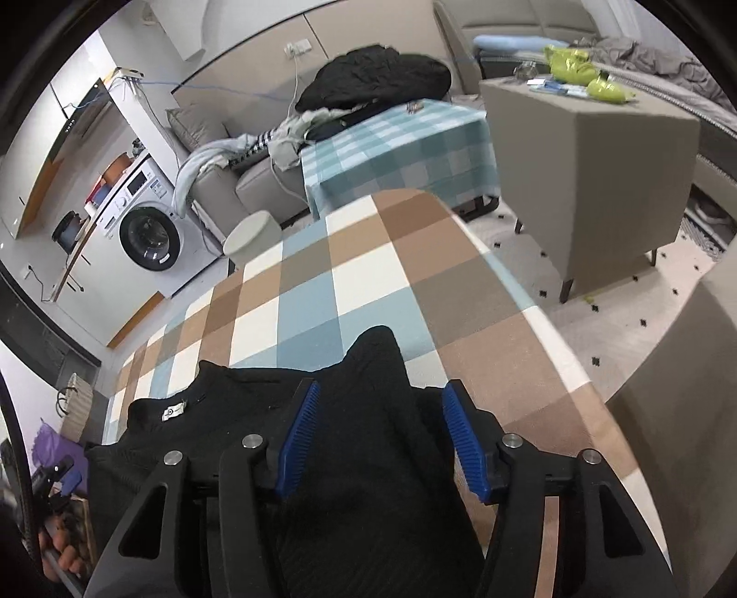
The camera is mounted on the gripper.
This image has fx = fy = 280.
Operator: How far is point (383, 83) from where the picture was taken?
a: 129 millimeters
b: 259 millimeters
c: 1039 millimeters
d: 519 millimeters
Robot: c: 1039 millimeters
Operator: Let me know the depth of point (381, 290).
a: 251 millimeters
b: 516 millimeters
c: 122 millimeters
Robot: a: 251 millimeters
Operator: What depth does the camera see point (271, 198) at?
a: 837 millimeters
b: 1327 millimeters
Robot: b: 1327 millimeters
